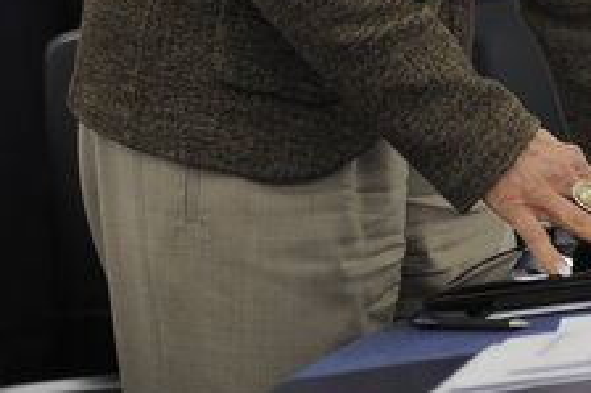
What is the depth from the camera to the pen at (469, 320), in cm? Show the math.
Edge pixels: (412, 320), (527, 324)
Real size across the line of sight ≈ 8.0 cm
Size in pixels = √((527 - 412)² + (324 - 320)²) = 115 px
Focal length ≈ 3880 px
Distance = focal length · real size / size in pixels = 3880 · 8.0 / 115 = 269.9 cm
